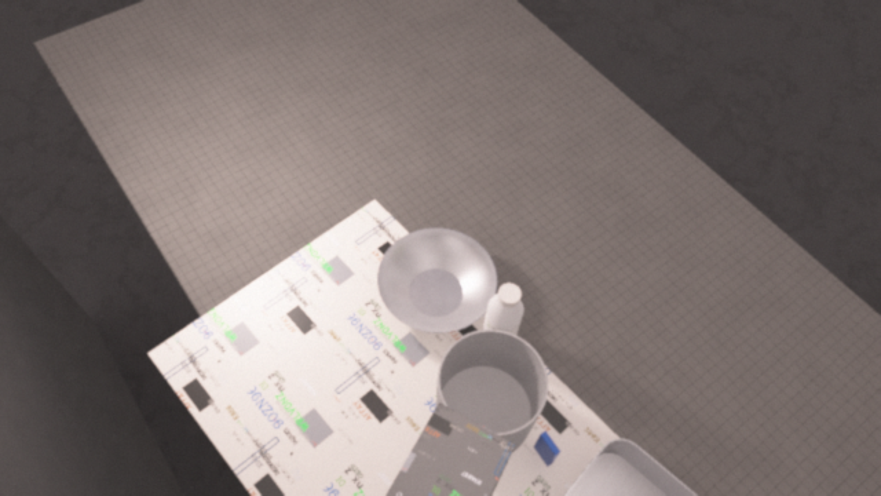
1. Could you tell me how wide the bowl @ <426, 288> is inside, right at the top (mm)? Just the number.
177
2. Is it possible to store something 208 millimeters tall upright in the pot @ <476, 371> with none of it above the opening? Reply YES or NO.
NO.
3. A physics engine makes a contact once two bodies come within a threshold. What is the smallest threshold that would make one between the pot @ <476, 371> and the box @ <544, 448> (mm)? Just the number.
13
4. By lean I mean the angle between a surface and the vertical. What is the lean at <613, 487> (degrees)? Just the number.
90
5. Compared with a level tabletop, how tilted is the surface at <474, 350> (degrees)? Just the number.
89
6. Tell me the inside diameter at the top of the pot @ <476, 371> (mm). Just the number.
136
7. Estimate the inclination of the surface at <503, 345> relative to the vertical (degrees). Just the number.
1
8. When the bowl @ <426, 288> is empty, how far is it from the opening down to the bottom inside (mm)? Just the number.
45
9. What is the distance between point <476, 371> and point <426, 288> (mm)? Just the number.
154
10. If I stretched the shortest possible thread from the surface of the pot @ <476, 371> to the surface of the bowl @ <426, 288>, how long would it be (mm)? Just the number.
39
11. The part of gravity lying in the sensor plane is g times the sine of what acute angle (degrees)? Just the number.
32
